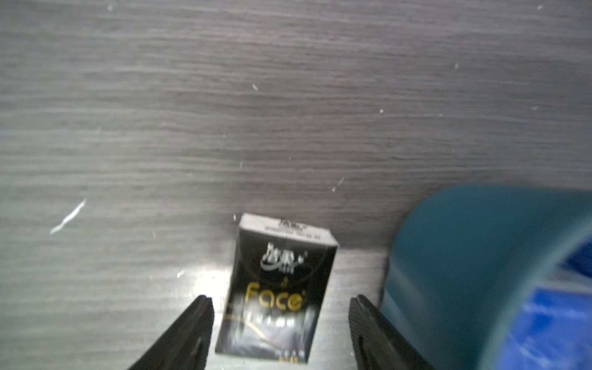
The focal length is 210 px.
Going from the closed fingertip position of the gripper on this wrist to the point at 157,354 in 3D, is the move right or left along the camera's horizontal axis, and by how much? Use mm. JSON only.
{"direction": "left", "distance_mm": 36}

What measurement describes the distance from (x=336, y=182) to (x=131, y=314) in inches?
5.29

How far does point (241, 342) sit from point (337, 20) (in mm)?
152

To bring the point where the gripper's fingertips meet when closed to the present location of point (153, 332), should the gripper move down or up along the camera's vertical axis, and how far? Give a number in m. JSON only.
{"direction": "down", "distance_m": 0.029}

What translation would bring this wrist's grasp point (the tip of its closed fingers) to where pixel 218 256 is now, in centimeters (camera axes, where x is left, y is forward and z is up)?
(3.8, 2.0, 1.4)

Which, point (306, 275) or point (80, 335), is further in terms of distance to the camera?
point (80, 335)

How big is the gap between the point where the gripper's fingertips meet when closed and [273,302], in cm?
0.7

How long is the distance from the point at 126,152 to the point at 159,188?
2.2 centimetres

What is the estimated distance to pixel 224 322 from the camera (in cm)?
9.8

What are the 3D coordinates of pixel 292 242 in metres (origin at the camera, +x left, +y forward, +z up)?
(-0.003, 0.095, -0.024)

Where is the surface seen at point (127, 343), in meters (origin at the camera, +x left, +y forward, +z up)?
(0.092, 0.120, -0.085)

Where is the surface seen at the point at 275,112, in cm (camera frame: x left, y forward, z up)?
(0.5, 10.5, 3.5)

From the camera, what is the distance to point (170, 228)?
0.111 m

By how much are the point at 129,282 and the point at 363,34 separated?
0.564ft

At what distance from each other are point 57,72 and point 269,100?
0.097 m

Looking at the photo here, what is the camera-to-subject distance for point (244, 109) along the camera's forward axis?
0.103m

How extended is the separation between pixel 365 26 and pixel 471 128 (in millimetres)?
77

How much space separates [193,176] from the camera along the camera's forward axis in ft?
0.351

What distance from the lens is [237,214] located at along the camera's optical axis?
112mm

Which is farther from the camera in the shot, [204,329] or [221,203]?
[221,203]

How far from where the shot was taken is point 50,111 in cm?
9.7

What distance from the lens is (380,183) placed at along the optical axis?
114mm

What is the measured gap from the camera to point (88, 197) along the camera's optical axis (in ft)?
0.345

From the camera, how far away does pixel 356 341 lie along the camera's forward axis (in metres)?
0.085
